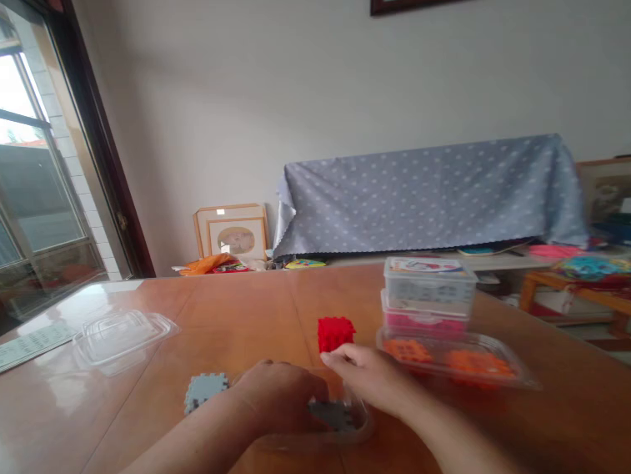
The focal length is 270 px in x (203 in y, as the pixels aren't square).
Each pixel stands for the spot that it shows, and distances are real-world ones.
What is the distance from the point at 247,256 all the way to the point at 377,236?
78.7 cm

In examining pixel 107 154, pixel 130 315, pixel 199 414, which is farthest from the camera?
pixel 107 154

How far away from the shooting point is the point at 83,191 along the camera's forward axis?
1.262 m

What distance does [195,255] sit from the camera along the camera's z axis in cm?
177.9

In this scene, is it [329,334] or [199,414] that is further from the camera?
[329,334]

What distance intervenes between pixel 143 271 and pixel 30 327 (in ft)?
3.175

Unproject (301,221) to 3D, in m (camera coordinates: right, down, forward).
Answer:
(-0.092, -0.111, 1.536)

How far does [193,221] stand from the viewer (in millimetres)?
1701

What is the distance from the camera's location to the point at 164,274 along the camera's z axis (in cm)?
184.7

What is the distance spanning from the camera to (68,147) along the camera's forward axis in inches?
49.05

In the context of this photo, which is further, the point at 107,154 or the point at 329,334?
the point at 107,154

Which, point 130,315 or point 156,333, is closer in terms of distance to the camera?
point 156,333

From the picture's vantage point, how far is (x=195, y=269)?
1486 mm

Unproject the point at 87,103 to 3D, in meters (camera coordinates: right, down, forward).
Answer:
(-1.106, -0.884, 1.070)

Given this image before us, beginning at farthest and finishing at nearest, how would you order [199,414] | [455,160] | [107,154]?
[455,160]
[107,154]
[199,414]

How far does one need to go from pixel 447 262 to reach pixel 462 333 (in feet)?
0.505

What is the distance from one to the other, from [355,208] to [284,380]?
4.501ft

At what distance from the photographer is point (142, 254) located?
4.809ft

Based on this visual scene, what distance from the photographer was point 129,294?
0.754 meters

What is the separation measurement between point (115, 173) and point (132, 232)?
0.466 meters

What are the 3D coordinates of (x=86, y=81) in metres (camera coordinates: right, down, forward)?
(-1.091, -1.010, 1.050)

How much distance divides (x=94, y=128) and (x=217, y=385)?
5.299 ft

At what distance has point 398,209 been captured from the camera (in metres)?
1.655
